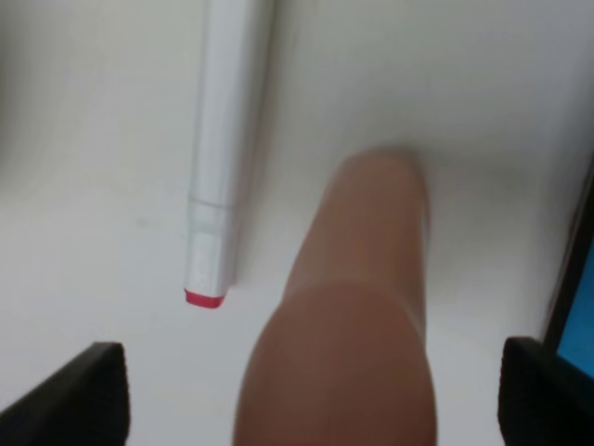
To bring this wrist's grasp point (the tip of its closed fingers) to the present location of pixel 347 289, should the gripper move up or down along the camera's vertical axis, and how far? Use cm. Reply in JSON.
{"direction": "up", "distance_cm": 2.0}

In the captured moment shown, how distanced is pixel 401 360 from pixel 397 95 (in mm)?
86

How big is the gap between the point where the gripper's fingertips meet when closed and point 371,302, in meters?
0.035

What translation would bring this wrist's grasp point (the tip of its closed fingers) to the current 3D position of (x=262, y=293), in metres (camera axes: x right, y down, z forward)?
(-0.016, -0.009, 0.062)

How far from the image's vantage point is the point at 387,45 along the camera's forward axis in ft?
0.476

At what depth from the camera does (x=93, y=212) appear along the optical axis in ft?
0.601

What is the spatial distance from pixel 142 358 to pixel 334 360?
13.8 centimetres

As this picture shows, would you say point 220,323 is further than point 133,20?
Yes

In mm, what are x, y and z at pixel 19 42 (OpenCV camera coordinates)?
(-81, -54, 166)

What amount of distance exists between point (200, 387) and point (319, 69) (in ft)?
0.396

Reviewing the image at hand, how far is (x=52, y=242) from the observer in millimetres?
191

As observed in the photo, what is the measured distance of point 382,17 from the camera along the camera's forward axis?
143mm

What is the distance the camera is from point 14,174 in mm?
184

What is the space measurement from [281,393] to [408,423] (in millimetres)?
18

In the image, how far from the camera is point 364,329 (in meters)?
0.086

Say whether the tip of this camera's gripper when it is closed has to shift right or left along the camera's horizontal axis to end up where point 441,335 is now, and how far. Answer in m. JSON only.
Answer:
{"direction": "right", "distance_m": 0.040}

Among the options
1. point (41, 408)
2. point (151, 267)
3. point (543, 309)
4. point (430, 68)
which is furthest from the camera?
point (151, 267)

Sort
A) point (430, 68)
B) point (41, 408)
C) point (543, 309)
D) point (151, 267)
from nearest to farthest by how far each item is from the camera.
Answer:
point (41, 408), point (430, 68), point (543, 309), point (151, 267)

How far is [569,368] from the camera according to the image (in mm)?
101

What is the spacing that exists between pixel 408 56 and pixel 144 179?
0.285 feet

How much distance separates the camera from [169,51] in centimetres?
15.7

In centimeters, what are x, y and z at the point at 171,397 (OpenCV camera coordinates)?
(-4.6, 6.3, 20.8)

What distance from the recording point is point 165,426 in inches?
8.44

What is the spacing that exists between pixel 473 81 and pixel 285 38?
0.165 feet

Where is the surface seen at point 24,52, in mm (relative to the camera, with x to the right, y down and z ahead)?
(-80, -51, 167)

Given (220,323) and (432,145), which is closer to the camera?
(432,145)

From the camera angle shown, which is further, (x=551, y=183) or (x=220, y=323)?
(x=220, y=323)
